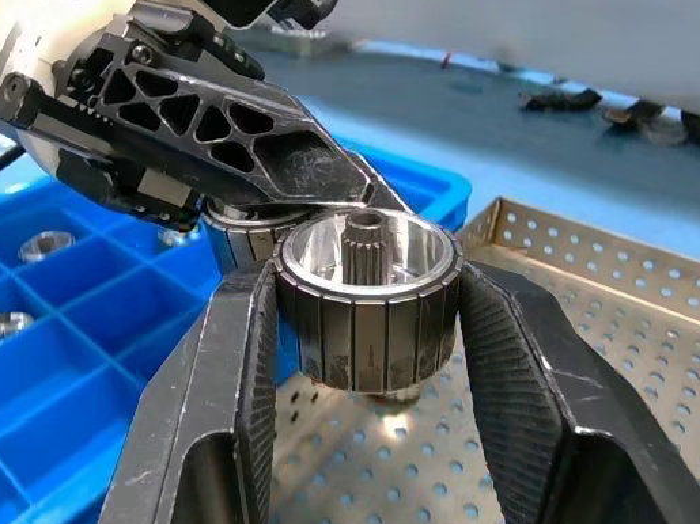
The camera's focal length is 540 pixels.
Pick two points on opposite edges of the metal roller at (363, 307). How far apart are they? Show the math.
Physical size ~ 3.4 cm
Endpoints: (356, 391), (372, 209)
Size in the image = sqrt((372 - 356)**2 + (391 - 209)**2) = 183 px
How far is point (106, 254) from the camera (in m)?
0.328
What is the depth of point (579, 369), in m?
0.063
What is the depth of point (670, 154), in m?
0.527
